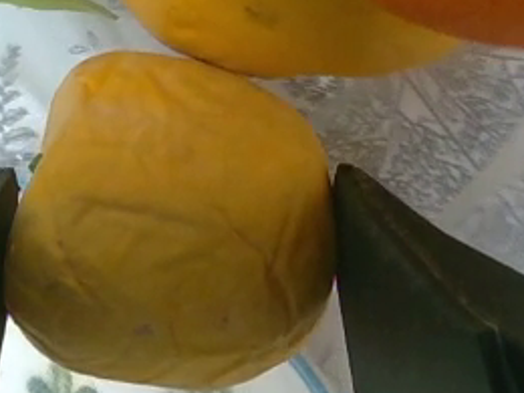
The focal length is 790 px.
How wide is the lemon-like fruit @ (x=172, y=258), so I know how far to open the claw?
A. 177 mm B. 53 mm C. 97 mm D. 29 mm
B
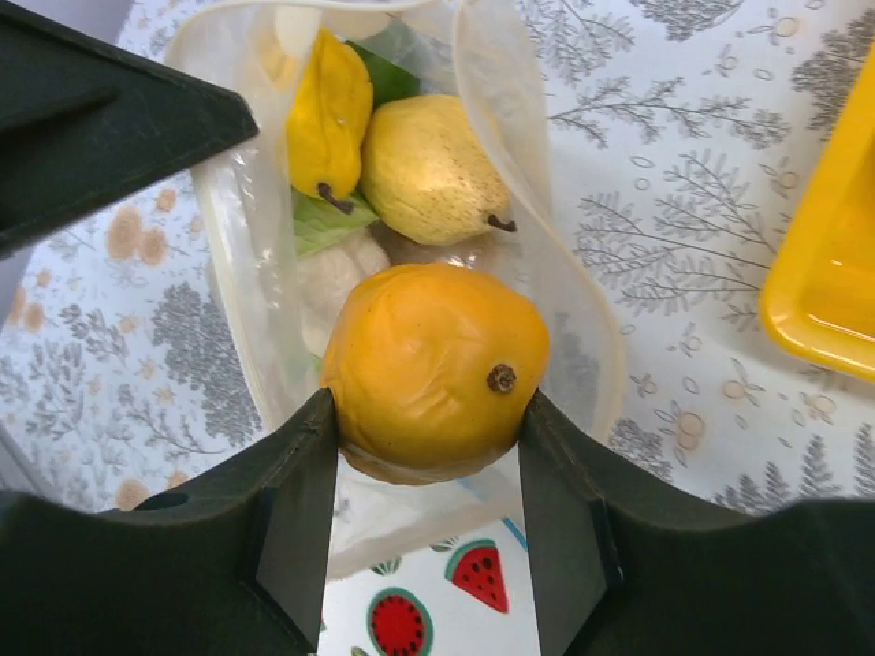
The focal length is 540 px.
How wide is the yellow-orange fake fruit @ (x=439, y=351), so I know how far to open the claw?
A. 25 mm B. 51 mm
B
